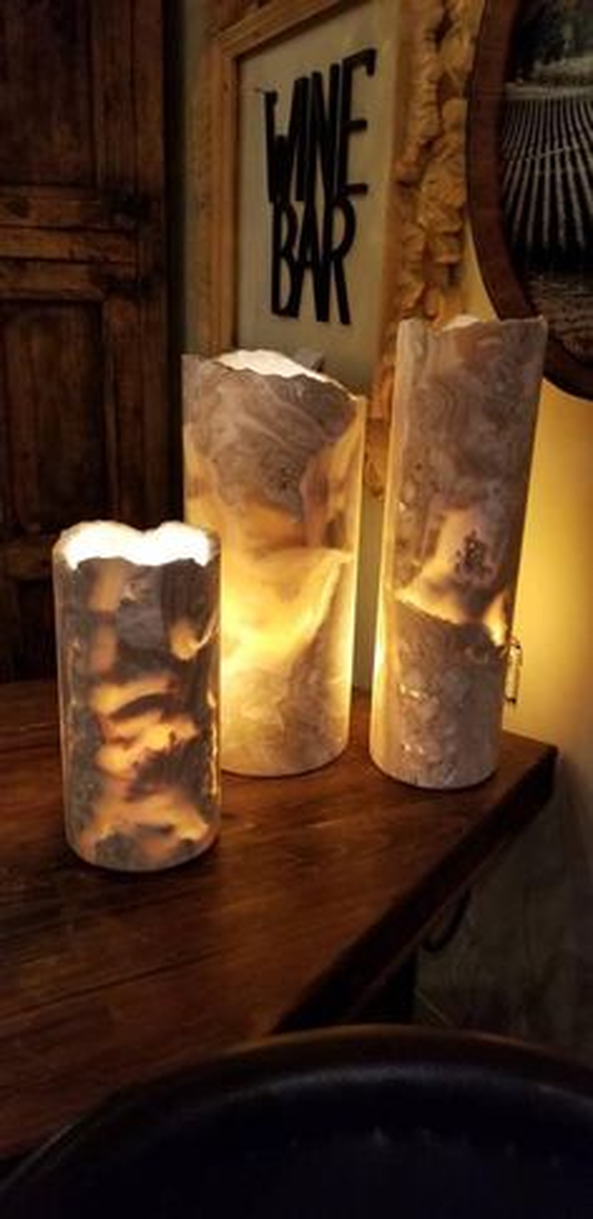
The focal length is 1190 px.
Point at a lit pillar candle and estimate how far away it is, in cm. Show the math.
Pixel: (451, 546)
Endpoints: (430, 782), (471, 320)
Size in the image = sqrt((471 - 430)**2 + (782 - 320)**2) = 464 px
True size ~ 29.6 cm
Distance = focal length * true size / size in the image = 1190 * 29.6 / 464 = 75.9 cm
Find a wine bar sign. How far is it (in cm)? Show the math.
Pixel: (315, 187)
Endpoints: (297, 315), (332, 64)
Size in the image = sqrt((332 - 297)**2 + (315 - 64)**2) = 253 px
True size ~ 21.6 cm
Distance = focal length * true size / size in the image = 1190 * 21.6 / 253 = 101.6 cm
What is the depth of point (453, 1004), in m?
1.025
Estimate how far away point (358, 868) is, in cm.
71.7
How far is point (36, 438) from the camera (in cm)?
131.7
